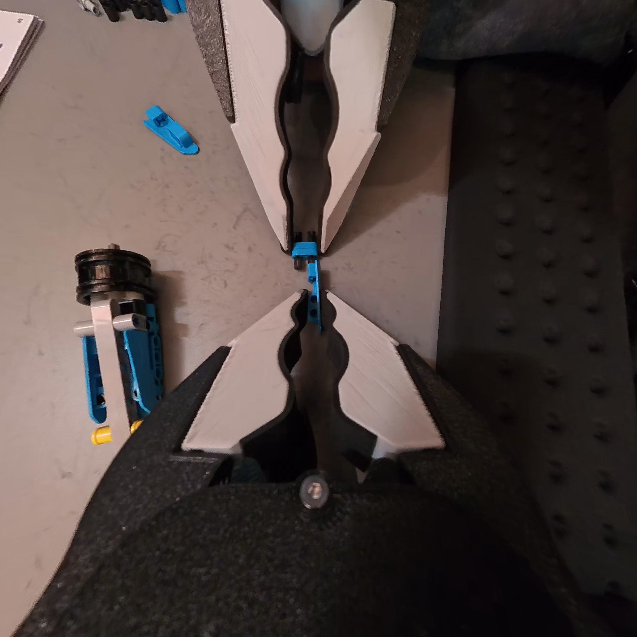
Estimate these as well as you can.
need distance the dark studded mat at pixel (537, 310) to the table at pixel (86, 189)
26.8 cm.

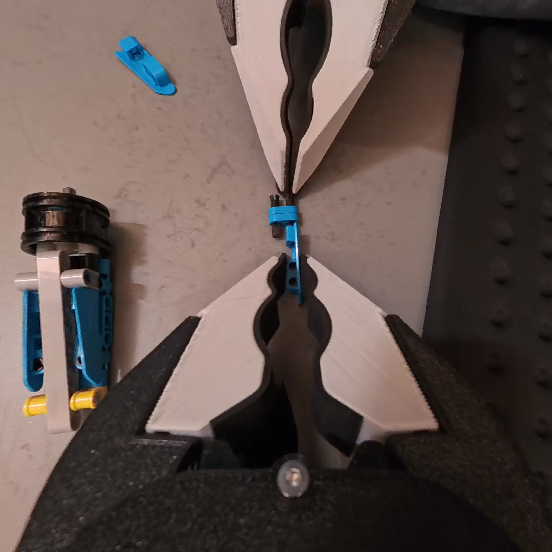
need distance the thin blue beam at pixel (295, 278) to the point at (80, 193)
11.7 cm.

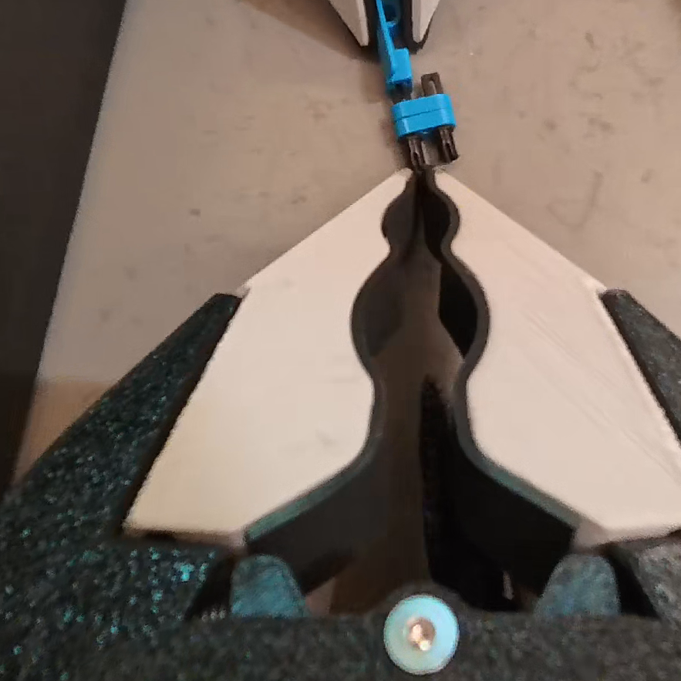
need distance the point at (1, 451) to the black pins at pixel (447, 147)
12.5 cm.

